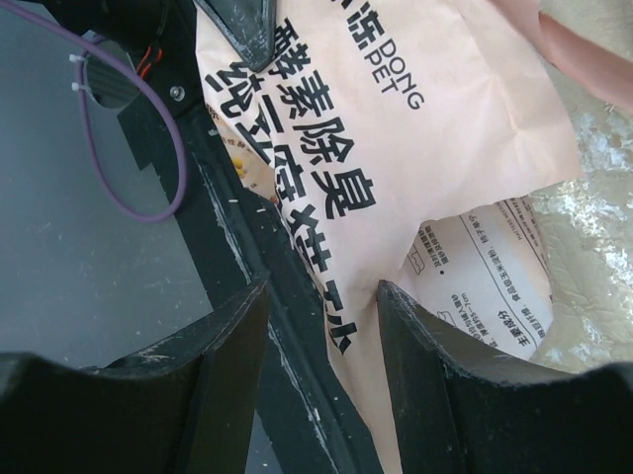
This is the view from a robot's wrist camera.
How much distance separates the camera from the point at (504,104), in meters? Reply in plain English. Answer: Looking through the camera, the point at (504,104) is about 0.141 meters away.
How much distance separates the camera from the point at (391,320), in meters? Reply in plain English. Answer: Looking through the camera, the point at (391,320) is about 0.121 meters away.
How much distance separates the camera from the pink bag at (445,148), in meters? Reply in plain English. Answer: Looking through the camera, the pink bag at (445,148) is about 0.148 meters away.
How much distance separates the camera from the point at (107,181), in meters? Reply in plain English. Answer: Looking through the camera, the point at (107,181) is about 0.400 meters away.
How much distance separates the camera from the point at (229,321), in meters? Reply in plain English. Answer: Looking through the camera, the point at (229,321) is about 0.102 meters away.
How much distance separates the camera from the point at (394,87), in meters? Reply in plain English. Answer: Looking through the camera, the point at (394,87) is about 0.154 meters away.
